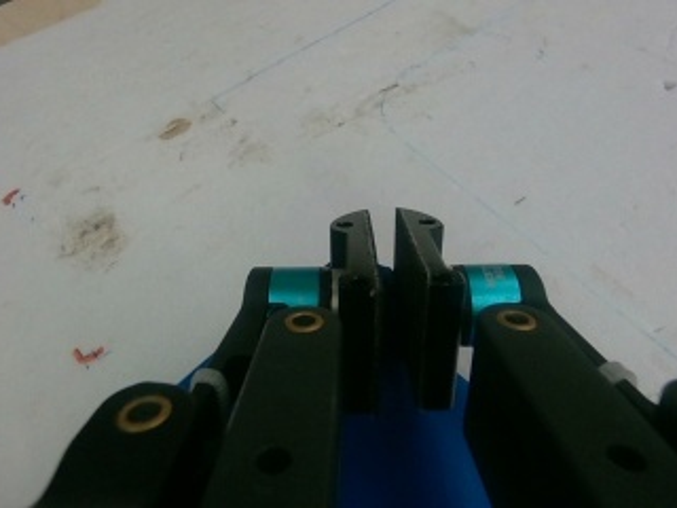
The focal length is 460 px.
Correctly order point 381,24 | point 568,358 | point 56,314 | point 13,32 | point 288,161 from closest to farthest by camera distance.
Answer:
point 568,358 → point 56,314 → point 288,161 → point 381,24 → point 13,32

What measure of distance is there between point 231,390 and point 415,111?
0.581ft

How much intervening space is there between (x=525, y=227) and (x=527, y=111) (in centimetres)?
6.6

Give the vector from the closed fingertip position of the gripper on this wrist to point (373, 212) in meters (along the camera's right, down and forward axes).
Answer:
(0.006, -0.023, 0.074)

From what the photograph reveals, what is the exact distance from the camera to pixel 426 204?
18.6cm

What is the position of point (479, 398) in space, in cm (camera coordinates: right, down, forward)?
(2.3, 2.4, 7.5)

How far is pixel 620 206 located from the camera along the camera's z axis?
178mm

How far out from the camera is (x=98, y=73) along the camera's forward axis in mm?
254

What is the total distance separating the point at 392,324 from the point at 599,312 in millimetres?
88

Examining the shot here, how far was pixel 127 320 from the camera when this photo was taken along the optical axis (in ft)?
0.56

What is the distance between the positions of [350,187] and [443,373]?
4.64 inches

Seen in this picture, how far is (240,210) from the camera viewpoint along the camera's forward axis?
19.3 centimetres

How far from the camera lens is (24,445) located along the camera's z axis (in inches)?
5.83

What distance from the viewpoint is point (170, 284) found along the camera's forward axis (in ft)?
0.58

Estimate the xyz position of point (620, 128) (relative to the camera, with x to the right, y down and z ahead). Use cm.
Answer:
(12.3, -5.5, 20.0)

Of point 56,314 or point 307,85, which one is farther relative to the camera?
point 307,85

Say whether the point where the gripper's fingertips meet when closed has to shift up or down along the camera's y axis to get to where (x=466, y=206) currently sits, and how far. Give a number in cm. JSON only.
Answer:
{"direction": "up", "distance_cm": 2.5}

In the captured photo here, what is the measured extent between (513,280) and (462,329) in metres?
0.01

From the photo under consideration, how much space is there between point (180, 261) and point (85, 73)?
15.0cm

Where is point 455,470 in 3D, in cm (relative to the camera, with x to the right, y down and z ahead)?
(2.7, 5.0, 10.5)

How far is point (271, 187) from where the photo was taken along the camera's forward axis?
0.649 ft

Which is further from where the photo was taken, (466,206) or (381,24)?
(381,24)

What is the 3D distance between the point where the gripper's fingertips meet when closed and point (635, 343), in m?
0.10

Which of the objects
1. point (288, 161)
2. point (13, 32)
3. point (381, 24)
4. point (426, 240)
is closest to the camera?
point (426, 240)

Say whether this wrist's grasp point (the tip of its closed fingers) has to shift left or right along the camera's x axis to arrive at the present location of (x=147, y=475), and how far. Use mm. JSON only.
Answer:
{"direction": "left", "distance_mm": 29}

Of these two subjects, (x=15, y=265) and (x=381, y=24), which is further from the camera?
(x=381, y=24)

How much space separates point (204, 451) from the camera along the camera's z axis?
6.0cm
